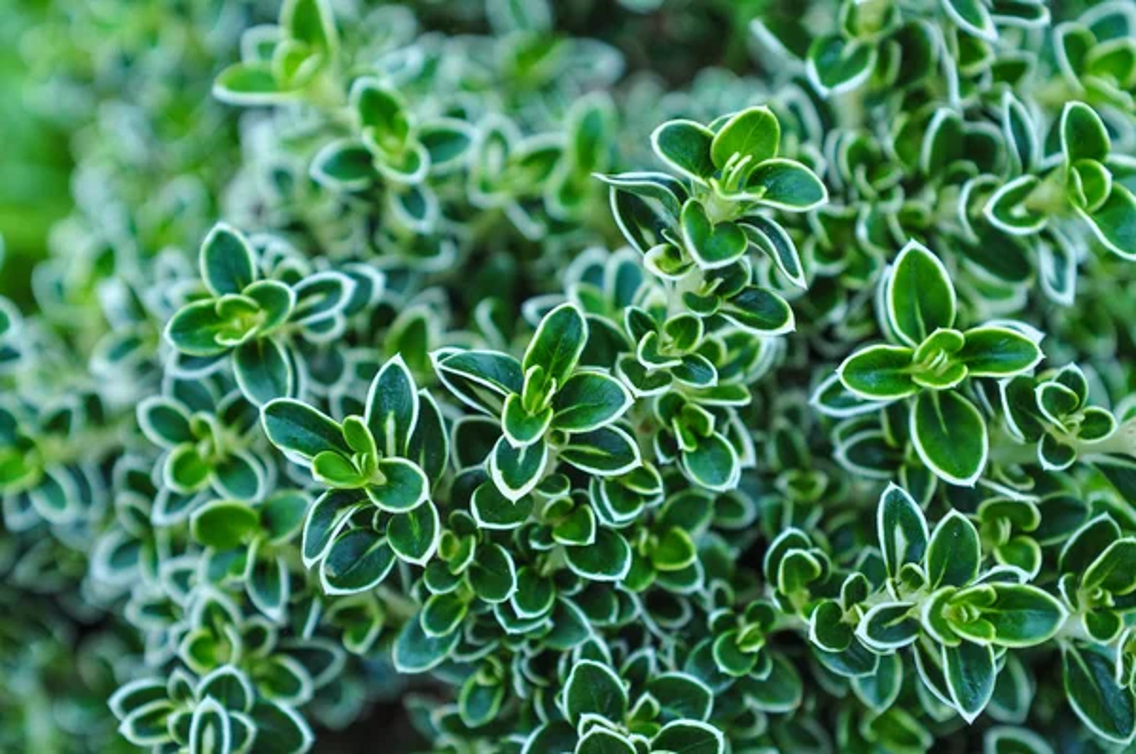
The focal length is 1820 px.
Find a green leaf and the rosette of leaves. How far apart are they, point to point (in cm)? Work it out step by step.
Green leaf: pixel (919, 294), depth: about 34.3 cm
Rosette of leaves: pixel (940, 607), depth: about 33.0 cm
Gap across the image: about 5.7 cm
Depth gap = 34.3 - 33.0 = 1.3 cm
Total distance = sqrt(gap across the image^2 + depth gap^2) = sqrt(5.7^2 + 1.3^2) = 5.8 cm
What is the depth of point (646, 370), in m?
0.344
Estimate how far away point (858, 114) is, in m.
0.404
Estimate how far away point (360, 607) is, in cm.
38.0
